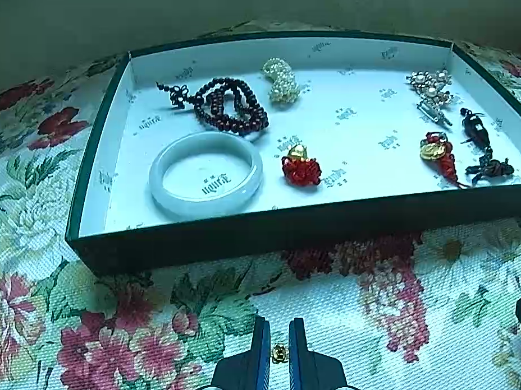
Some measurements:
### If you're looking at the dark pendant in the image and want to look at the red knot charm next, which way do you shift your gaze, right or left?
Left.

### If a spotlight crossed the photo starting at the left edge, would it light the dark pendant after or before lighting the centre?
After.

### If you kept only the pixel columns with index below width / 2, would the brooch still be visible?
No.

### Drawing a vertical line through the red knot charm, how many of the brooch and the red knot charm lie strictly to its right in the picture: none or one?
One.

